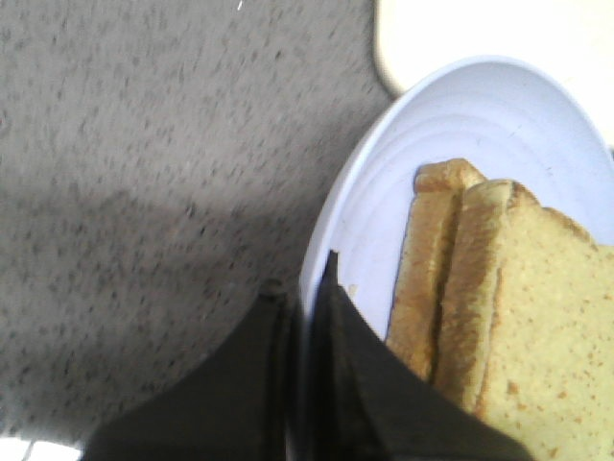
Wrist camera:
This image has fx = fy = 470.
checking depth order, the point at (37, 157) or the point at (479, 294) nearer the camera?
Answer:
point at (479, 294)
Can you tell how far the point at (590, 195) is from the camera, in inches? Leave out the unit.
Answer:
9.4
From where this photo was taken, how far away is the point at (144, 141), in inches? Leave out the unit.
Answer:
8.1
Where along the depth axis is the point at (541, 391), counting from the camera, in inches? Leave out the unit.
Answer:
6.3
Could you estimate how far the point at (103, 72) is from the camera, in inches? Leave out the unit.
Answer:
8.2
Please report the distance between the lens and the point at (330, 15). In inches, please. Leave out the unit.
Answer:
10.0
